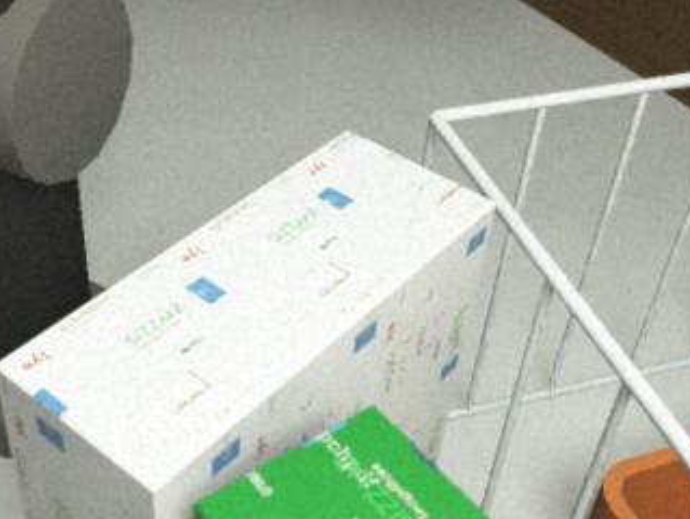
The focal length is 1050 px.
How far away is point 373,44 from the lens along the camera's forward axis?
0.853m

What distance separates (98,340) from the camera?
0.944ft

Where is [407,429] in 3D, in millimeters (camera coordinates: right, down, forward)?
(23, 62, 387)

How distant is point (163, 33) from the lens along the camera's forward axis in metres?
0.842

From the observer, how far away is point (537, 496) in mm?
526

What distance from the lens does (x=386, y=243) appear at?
330 millimetres

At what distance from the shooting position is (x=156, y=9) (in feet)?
2.859

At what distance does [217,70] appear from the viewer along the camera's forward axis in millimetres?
806

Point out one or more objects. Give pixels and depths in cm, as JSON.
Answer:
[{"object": "box", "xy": [215, 403], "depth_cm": 27.4}]

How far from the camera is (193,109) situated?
762 mm
